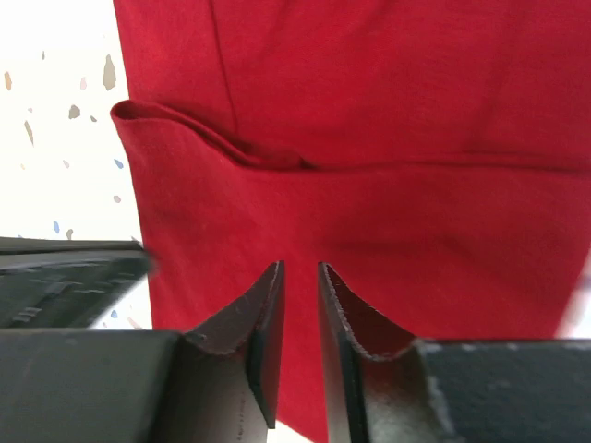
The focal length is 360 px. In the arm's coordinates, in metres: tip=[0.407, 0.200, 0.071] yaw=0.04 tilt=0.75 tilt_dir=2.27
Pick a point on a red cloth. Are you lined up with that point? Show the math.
Red cloth: pixel (399, 142)
Spot straight below the gripper: (341, 240)
Error right in the picture ≈ 0.026 m
Error up in the picture ≈ 0.049 m
Picture right, in the arm's axes = (cos(yaw), sin(yaw)) = (cos(0.04), sin(0.04)) = (0.999, 0.040)
Picture up, in the arm's axes = (-sin(yaw), cos(yaw)) = (-0.040, 0.999)
Move = error right × picture right + error up × picture up = 0.026 × (0.999, 0.040) + 0.049 × (-0.040, 0.999) = (0.024, 0.050) m
Goal = tip + move = (0.407, 0.200) + (0.024, 0.050) = (0.431, 0.250) m
Distance to move = √(0.024² + 0.050²) = 0.055 m
Lined up (within 0.02 m)? 0.055 ≥ 0.02, so no
